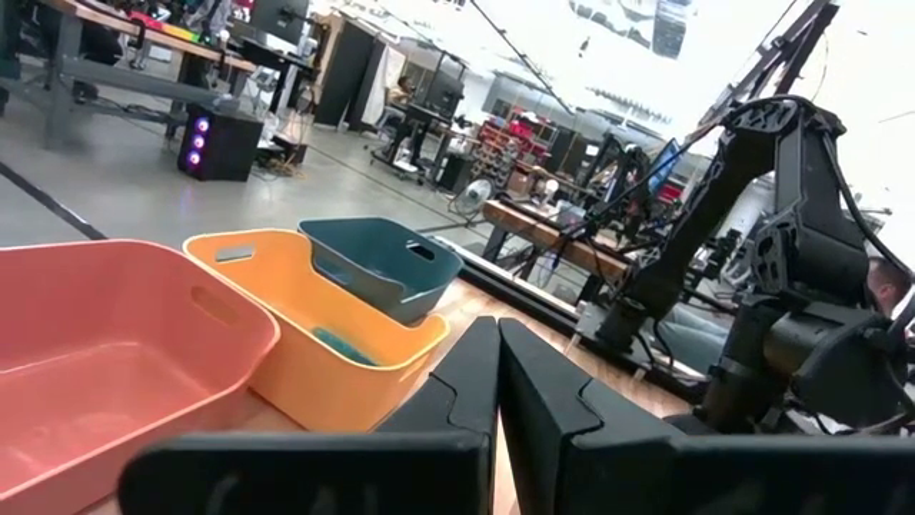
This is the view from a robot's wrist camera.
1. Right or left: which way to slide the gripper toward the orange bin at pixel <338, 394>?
Left
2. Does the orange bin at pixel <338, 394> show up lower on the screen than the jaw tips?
Yes
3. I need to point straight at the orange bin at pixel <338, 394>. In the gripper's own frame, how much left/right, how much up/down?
Left: 9.3 centimeters and down: 13.5 centimeters
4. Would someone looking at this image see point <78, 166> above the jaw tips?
Yes
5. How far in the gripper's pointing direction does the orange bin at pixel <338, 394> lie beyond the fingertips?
16.6 centimeters
